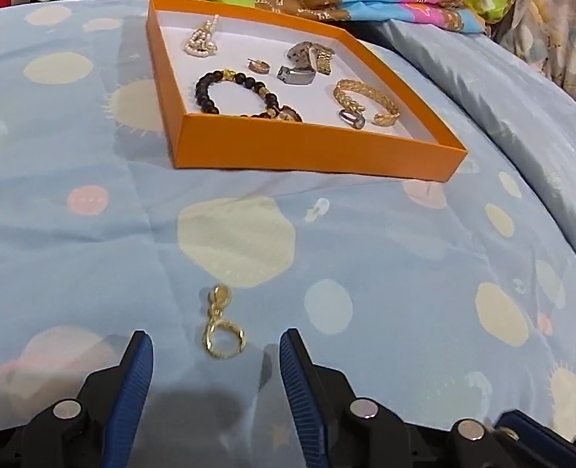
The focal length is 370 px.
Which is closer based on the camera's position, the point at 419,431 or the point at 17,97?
the point at 419,431

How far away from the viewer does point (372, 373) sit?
5.67 inches

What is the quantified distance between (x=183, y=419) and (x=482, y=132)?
0.438 meters

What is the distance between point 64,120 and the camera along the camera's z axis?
0.170 m

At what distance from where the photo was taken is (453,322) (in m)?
0.179

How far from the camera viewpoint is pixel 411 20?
51.4 centimetres

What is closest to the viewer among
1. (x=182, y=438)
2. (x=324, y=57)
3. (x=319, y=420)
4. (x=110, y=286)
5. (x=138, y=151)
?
(x=319, y=420)

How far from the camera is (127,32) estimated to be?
0.256m

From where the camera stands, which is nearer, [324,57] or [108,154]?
[108,154]

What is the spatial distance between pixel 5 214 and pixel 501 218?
33.6 centimetres

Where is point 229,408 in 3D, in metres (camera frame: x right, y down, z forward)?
(-0.018, 0.060, 0.115)

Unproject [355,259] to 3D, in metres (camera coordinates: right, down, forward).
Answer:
(0.033, 0.012, 0.180)

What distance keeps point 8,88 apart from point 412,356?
10.76 inches

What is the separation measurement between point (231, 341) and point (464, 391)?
0.384 ft

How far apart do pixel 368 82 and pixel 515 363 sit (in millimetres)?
273

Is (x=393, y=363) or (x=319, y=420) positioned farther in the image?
(x=393, y=363)

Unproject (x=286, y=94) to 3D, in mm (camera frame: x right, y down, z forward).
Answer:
(2, -105, 265)

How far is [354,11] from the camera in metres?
0.458

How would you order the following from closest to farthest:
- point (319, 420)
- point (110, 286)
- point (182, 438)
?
point (319, 420), point (182, 438), point (110, 286)

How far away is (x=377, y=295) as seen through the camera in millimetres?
171

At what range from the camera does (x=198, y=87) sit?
0.719ft

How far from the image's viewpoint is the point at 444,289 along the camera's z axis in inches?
7.55

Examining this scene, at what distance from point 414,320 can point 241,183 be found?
109mm
